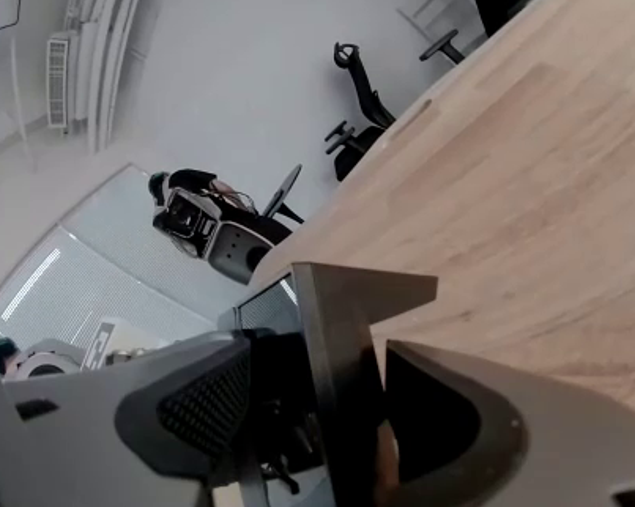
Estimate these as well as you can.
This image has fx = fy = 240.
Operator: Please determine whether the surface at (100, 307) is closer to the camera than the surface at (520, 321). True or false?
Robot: false
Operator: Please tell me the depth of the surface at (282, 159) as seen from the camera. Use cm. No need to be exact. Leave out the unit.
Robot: 225
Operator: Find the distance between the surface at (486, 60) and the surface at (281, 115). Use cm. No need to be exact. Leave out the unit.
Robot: 206
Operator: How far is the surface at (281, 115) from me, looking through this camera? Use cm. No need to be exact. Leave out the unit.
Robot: 195
